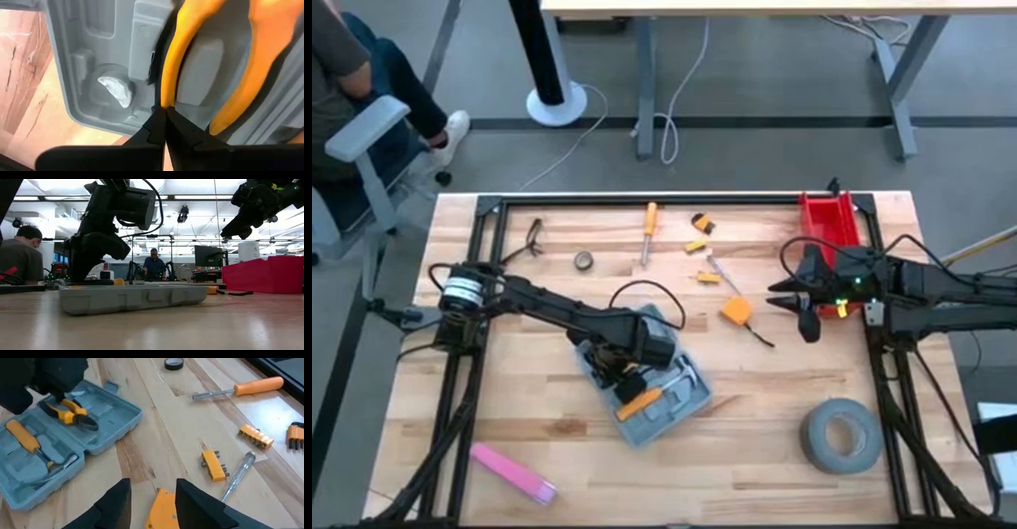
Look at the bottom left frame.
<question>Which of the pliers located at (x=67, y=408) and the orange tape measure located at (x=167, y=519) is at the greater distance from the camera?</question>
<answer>the pliers</answer>
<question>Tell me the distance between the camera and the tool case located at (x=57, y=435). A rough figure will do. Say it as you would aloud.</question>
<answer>thirty-five centimetres</answer>
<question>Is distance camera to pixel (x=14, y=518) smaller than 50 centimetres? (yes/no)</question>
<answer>yes</answer>
